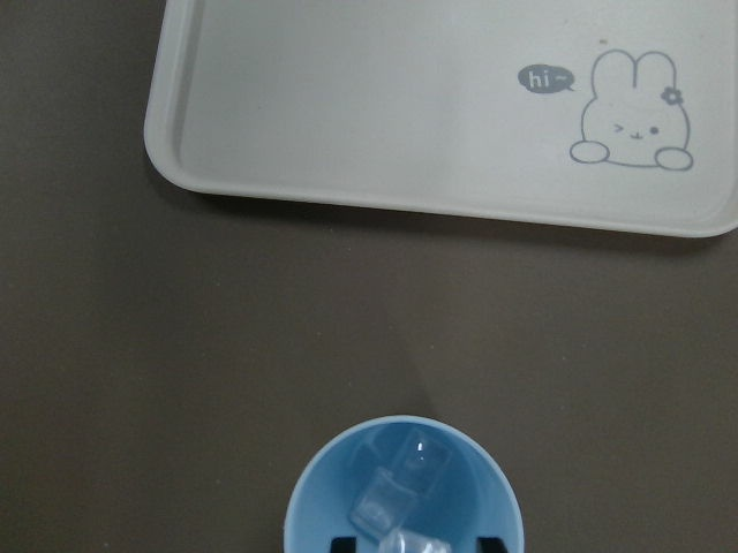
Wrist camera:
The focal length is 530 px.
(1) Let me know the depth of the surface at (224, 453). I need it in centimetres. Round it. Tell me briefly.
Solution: Roughly 26 centimetres from the viewpoint.
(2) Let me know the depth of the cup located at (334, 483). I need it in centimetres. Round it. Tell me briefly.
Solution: Roughly 22 centimetres from the viewpoint.
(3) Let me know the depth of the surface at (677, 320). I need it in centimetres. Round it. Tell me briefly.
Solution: Roughly 25 centimetres from the viewpoint.
